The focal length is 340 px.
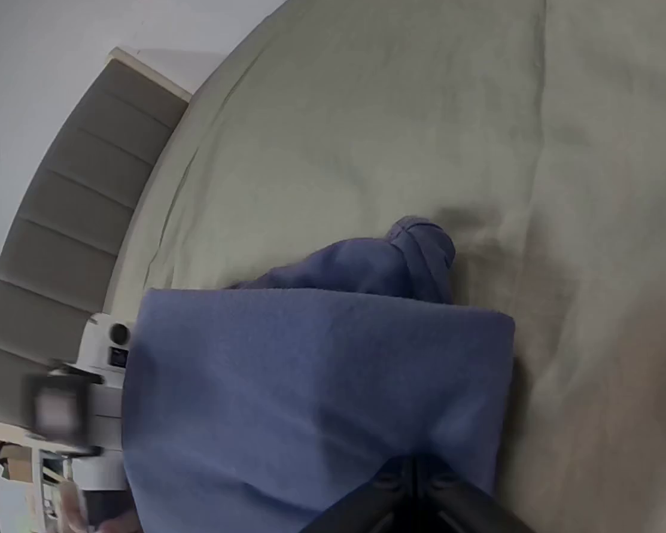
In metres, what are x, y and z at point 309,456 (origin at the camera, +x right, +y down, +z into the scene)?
(-0.011, 0.066, 0.107)

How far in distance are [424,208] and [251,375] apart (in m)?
0.098

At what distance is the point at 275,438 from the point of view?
11.7cm

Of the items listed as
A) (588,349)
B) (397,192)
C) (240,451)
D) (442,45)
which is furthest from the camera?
(442,45)

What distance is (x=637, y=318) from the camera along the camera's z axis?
68 millimetres

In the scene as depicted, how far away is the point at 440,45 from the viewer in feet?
0.605

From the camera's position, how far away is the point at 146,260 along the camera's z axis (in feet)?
1.581

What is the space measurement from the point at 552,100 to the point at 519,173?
42mm

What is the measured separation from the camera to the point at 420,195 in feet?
0.468

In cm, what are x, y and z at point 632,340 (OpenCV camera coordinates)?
(8.3, 1.8, 6.7)

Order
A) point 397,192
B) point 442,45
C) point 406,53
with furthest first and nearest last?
1. point 406,53
2. point 442,45
3. point 397,192

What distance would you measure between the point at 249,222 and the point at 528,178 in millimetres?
192

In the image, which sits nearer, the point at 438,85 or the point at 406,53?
the point at 438,85

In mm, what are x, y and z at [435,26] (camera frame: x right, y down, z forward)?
(61, -174, 200)

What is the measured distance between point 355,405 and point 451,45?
0.208 m

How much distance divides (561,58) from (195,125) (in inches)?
27.33

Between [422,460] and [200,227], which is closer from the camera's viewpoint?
[422,460]

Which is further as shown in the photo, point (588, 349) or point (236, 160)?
point (236, 160)

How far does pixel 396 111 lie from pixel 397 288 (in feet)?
0.382

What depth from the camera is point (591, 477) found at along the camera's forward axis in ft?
0.200

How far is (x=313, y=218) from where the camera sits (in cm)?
19.1

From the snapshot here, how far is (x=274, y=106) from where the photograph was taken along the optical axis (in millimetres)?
327

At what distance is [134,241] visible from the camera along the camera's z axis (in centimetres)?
66.8
